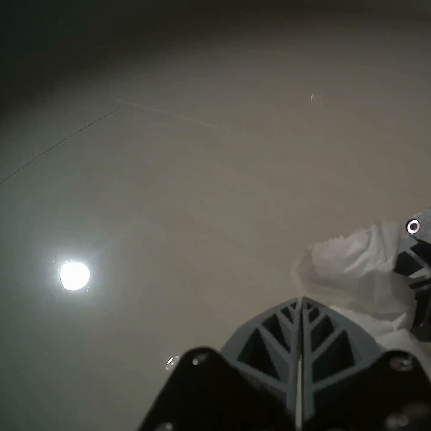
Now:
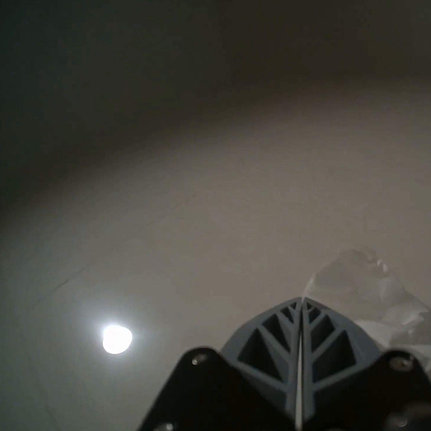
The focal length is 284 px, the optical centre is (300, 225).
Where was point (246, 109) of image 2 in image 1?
[192, 37]
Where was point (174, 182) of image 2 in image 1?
[106, 99]
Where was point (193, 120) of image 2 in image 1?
[138, 48]
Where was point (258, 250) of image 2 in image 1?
[163, 146]
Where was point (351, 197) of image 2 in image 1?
[259, 106]
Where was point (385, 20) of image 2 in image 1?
out of view
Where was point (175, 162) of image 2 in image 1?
[111, 83]
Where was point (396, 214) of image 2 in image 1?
[293, 119]
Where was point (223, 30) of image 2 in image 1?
out of view
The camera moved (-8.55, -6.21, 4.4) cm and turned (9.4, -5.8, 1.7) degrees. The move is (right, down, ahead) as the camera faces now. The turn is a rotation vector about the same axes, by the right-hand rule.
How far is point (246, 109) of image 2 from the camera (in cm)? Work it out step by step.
In image 1: (192, 37)
Lens distortion: too large to triangulate
Depth: about 80.6 cm
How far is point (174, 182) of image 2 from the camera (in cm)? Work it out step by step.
In image 1: (106, 99)
Lens distortion: too large to triangulate
Depth: about 47.8 cm
